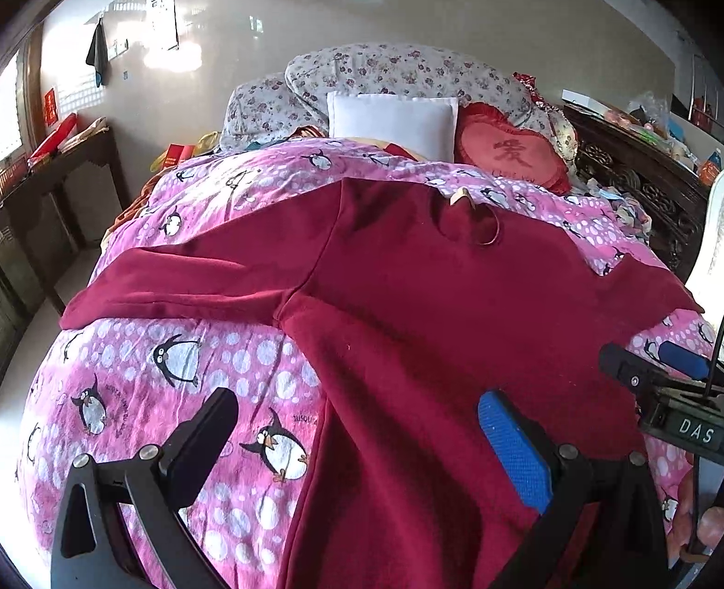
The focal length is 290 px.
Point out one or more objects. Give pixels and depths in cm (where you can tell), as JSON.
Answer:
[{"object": "pink penguin quilt", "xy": [176, 366], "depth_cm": 21.4}, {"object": "floral duvet", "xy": [398, 73], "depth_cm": 72.9}, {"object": "dark carved headboard", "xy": [639, 180]}, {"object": "white pillow", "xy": [393, 118], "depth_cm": 71.0}, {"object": "red heart cushion", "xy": [509, 152], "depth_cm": 72.0}, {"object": "dark wooden side table", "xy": [60, 171]}]

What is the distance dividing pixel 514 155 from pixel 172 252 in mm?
900

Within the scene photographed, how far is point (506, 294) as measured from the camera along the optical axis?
0.258 metres

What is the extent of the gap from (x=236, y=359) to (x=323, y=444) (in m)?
0.113

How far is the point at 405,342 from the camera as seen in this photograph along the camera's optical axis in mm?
234

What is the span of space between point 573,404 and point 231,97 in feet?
3.926

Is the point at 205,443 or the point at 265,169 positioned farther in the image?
the point at 265,169

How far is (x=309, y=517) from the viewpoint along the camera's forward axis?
139 millimetres

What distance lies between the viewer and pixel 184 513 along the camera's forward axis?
13.3 centimetres

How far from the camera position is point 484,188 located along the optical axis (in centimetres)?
39.7

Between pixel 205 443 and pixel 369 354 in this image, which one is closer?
pixel 205 443

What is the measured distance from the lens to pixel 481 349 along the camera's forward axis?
0.228 meters

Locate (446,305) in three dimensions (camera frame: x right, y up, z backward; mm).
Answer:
(78, -10, -256)

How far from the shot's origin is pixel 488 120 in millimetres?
761

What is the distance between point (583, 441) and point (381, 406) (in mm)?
184

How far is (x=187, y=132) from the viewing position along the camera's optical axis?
1.081 metres

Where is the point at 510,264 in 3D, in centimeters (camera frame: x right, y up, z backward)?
(16.0, 3.4, -27.7)

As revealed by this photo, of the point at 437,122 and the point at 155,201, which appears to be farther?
the point at 437,122
